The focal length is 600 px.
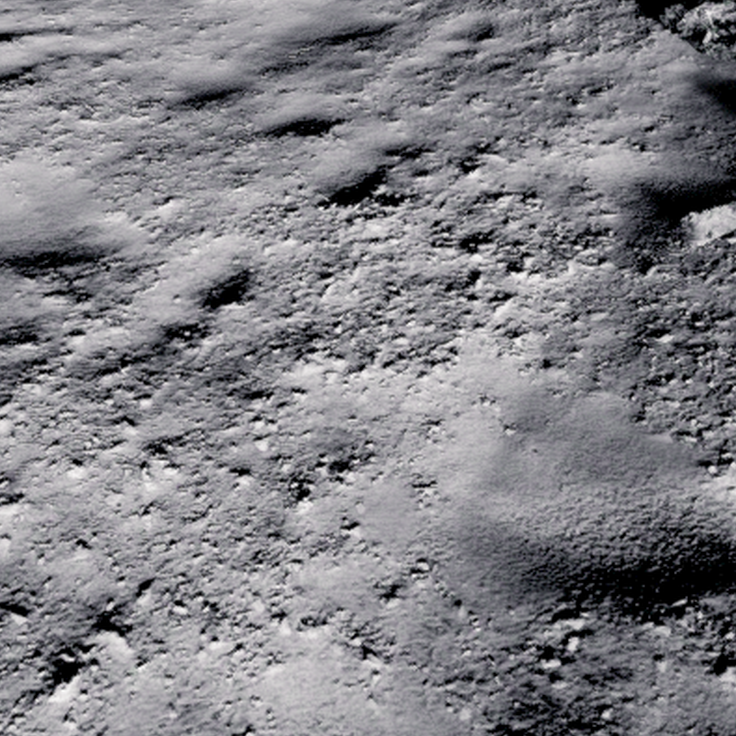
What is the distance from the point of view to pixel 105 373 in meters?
3.43

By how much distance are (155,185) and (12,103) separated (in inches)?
87.2

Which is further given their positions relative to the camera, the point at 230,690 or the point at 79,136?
the point at 79,136

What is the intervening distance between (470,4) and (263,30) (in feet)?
7.41

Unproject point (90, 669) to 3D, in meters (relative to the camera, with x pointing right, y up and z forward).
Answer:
(-1.20, -1.30, 2.46)

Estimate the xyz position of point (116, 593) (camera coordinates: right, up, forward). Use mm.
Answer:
(-1181, -1048, 2666)

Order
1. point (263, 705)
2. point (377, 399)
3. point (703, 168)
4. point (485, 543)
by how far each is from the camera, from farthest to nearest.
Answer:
1. point (703, 168)
2. point (377, 399)
3. point (485, 543)
4. point (263, 705)

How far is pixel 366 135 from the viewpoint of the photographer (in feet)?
16.3

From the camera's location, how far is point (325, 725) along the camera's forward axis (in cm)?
246

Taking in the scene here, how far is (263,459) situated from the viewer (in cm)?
318

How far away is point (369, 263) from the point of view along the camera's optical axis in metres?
4.07

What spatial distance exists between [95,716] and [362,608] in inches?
47.5

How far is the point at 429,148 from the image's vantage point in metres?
4.82

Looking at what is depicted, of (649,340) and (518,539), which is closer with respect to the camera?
(518,539)

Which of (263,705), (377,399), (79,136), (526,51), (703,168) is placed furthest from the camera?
(526,51)

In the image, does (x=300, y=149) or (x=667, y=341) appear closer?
(x=667, y=341)

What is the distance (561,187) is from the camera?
4557 millimetres

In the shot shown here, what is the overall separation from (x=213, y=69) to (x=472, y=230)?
351cm

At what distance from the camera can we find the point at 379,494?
3.13 meters

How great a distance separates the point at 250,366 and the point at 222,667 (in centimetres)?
165

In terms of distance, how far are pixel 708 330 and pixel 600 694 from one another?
2094mm

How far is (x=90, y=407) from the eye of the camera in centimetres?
328

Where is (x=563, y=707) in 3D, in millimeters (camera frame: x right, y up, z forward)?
(755, -1352, 2572)
